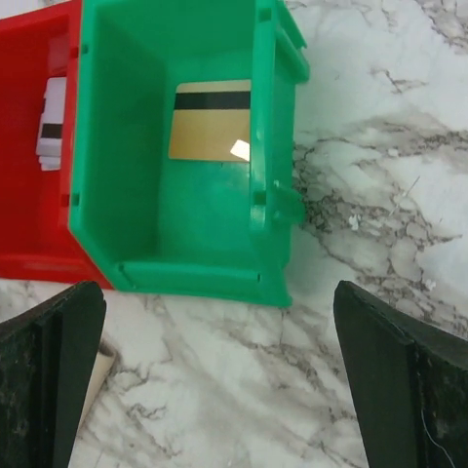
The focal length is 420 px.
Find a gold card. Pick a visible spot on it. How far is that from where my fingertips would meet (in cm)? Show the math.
Where the fingertips would meet: pixel (216, 290), depth ~ 14.9 cm
Gold card: pixel (210, 117), depth ~ 29.4 cm
Ahead = object depth - fingertip depth = 29.4 - 14.9 = 14.5 cm
Right of the fingertips ~ -1.0 cm
Down from the fingertips ~ -10.2 cm
Total distance = sqrt(ahead**2 + right**2 + down**2) = sqrt(14.5**2 + (-1.0)**2 + (-10.2)**2) = 17.8 cm
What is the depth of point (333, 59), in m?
0.27
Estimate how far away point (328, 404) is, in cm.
25.8
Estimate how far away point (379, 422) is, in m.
0.10
